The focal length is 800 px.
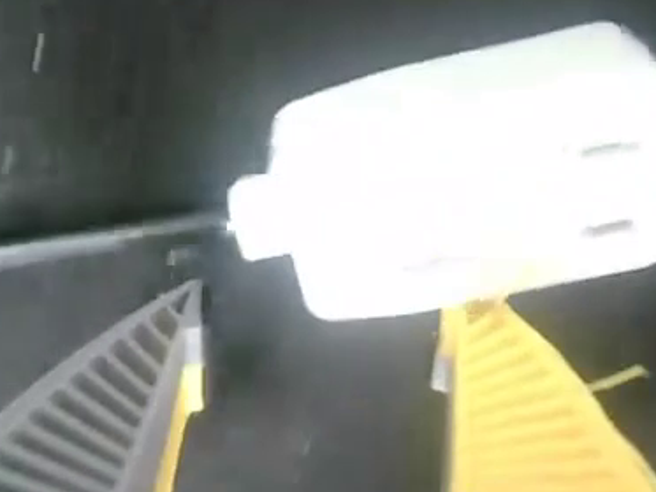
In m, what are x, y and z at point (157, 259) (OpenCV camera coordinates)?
(-0.028, 0.002, 0.131)

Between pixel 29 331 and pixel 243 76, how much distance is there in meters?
0.059

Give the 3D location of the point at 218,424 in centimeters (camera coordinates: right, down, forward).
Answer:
(-2.0, 3.3, 15.1)

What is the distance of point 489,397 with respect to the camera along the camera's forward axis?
0.103 m

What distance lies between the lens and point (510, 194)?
103mm

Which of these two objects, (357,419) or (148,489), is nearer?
(148,489)

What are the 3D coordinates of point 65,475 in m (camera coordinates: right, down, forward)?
(-0.029, 0.025, 0.089)

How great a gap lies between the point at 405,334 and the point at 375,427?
0.022 meters

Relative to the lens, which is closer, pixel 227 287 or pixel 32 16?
pixel 32 16

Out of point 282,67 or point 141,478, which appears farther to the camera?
point 282,67

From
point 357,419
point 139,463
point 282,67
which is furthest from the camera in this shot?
point 357,419

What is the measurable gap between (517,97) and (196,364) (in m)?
0.057

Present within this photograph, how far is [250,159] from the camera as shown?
0.123 metres

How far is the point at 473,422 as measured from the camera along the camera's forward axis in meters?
0.099

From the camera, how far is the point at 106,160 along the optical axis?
12.2 centimetres

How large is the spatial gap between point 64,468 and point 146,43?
0.192 feet

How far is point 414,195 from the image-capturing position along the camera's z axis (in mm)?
103

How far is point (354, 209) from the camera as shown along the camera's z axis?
0.105m

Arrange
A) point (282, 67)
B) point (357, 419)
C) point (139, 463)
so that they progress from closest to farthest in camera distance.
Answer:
point (139, 463) → point (282, 67) → point (357, 419)

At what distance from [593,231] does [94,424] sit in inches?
2.63

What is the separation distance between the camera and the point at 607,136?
99 mm

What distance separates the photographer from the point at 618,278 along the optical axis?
140mm
